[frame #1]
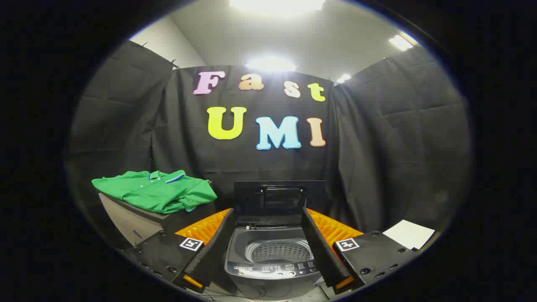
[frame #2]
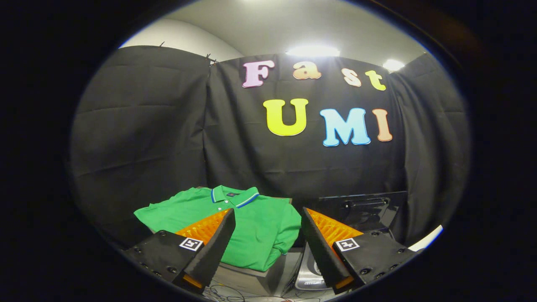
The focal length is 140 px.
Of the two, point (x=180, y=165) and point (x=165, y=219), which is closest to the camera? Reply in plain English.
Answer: In the comparison between point (x=180, y=165) and point (x=165, y=219), the closer to the camera is point (x=165, y=219).
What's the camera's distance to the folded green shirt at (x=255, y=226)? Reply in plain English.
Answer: The distance between the lens and the folded green shirt at (x=255, y=226) is 0.252 m.
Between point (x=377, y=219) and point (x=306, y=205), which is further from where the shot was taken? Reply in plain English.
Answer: In terms of distance to the camera, between point (x=306, y=205) and point (x=377, y=219) the larger belongs to point (x=306, y=205).
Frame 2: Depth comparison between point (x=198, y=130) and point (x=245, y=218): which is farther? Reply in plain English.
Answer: Depth comparison of point (x=198, y=130) and point (x=245, y=218): the farther is point (x=198, y=130).
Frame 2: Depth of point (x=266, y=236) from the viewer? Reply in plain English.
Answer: The picture puts point (x=266, y=236) at a depth of 0.219 m.
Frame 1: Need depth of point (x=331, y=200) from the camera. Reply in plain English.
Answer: The camera's distance to point (x=331, y=200) comes out to 1.194 m.
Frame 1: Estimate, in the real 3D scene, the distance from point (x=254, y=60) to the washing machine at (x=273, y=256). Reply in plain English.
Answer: The straight-line distance between point (x=254, y=60) and the washing machine at (x=273, y=256) is 3.306 m.
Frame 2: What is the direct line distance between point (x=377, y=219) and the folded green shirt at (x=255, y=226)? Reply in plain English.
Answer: The vector from point (x=377, y=219) to the folded green shirt at (x=255, y=226) has a length of 0.445 m.
